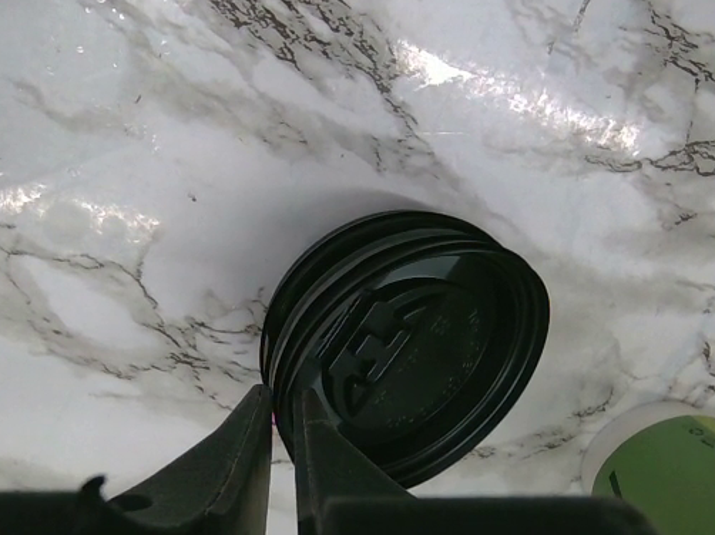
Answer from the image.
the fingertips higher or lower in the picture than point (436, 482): Higher
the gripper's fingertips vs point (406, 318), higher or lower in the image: Lower
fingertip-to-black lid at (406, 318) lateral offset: Right by 3.6cm
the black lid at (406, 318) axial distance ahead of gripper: 2.9cm
